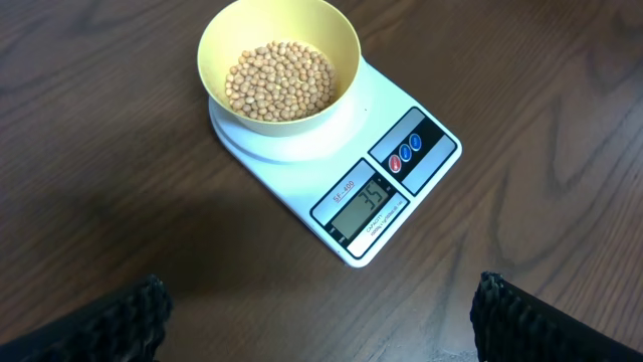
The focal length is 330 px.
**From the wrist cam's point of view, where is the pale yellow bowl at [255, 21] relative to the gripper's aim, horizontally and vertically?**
Left: 5.7 centimetres / up: 7.2 centimetres.

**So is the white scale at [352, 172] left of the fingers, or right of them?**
Right.

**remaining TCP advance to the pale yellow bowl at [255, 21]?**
23.1 centimetres.

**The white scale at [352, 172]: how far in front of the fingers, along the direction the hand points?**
17.9 centimetres.

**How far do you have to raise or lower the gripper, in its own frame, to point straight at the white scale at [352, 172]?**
Down: 4.2 centimetres.

